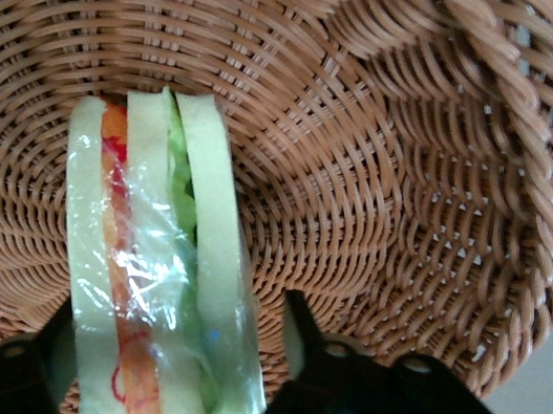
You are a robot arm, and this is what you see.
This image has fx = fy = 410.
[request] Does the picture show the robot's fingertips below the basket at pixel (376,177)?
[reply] Yes
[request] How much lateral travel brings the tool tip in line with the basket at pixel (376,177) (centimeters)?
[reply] Right: 7.1cm
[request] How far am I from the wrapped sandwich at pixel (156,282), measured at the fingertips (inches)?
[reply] 2.2in
